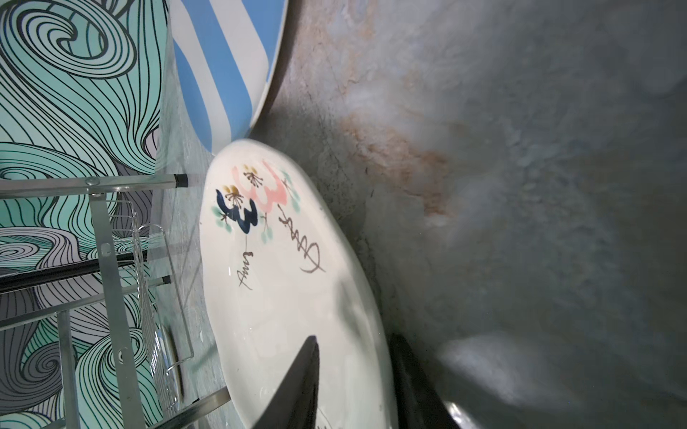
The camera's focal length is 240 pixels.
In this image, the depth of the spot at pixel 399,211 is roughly 3 in.
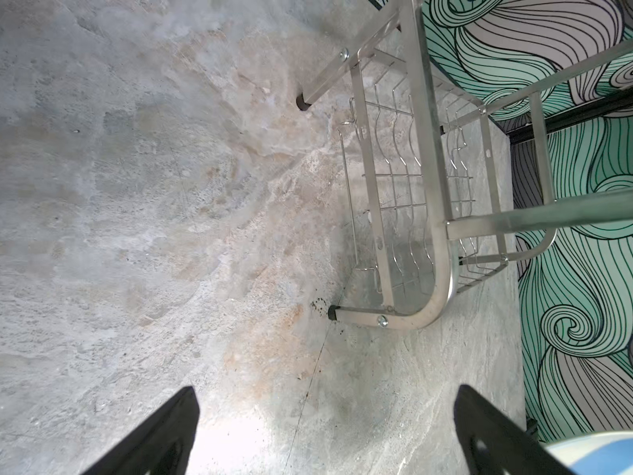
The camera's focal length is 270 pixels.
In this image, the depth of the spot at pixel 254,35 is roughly 11 in.
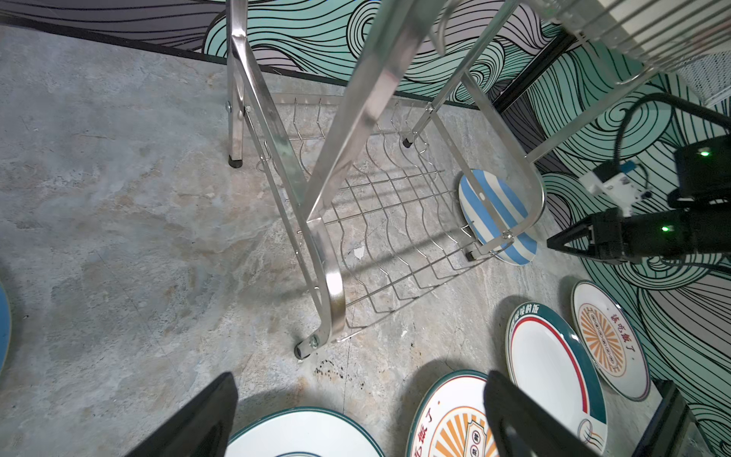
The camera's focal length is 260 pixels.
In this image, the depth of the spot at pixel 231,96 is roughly 10 in.
